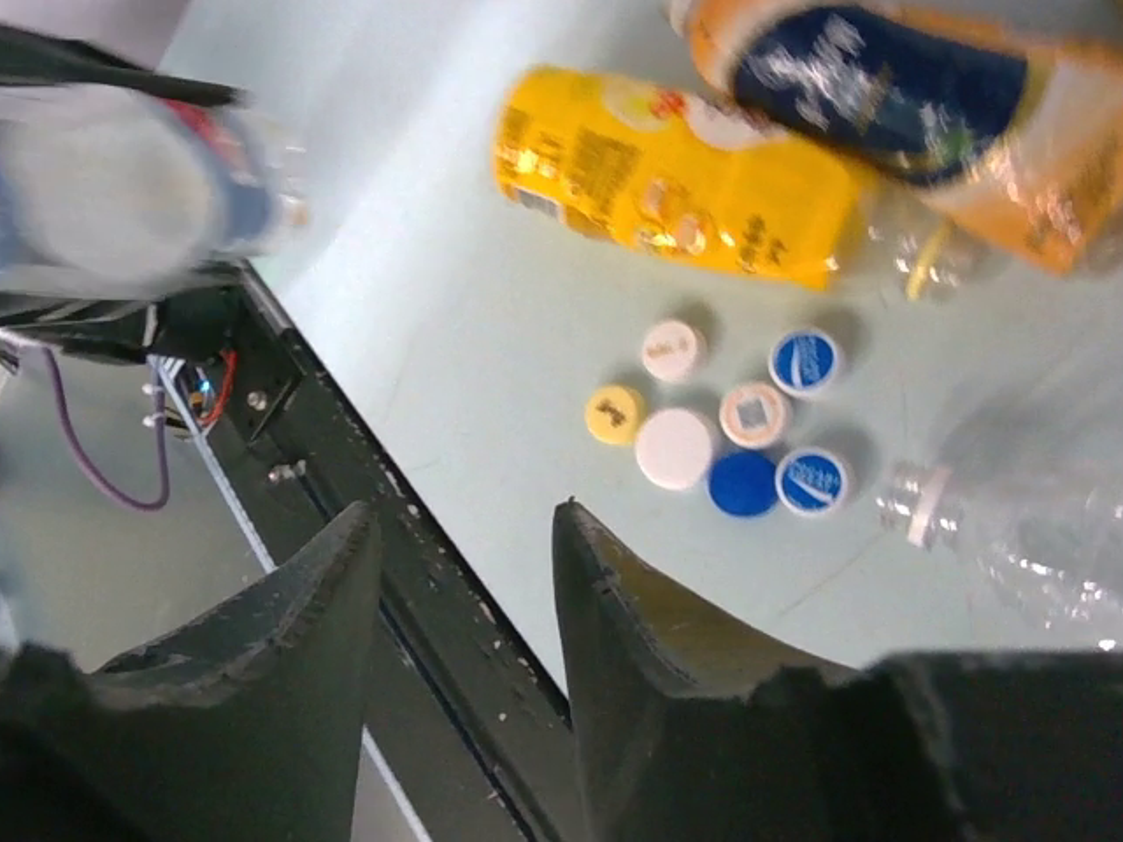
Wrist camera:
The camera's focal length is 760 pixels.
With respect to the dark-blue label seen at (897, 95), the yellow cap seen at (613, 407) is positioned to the left in the frame.
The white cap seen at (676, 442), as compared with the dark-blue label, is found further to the left in the image.
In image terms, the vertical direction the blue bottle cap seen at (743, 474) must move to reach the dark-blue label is up.
